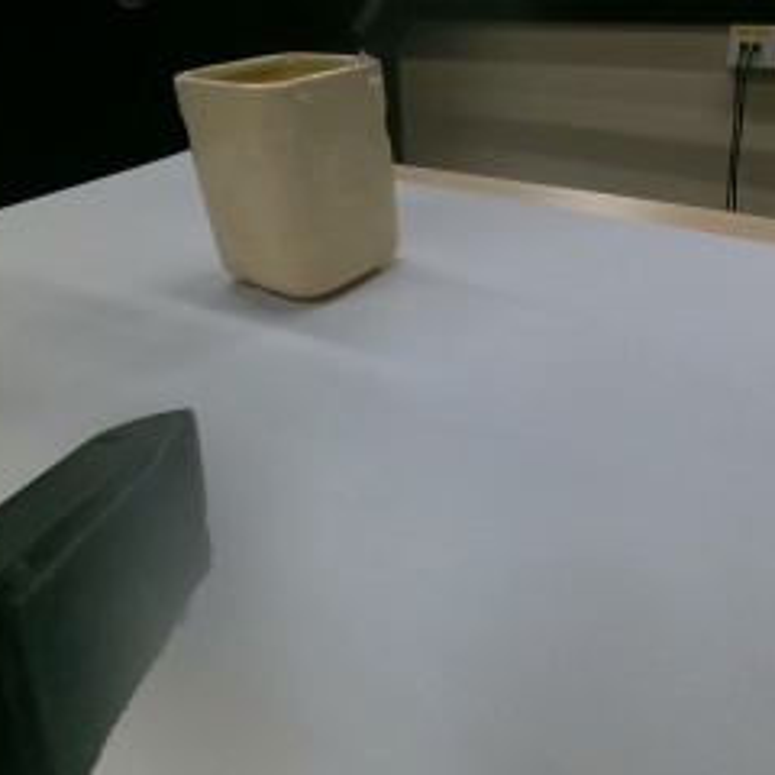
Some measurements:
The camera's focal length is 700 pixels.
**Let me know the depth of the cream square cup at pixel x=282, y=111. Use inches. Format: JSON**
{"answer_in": 12.3}

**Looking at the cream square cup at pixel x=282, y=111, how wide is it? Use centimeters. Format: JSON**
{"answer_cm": 9.6}

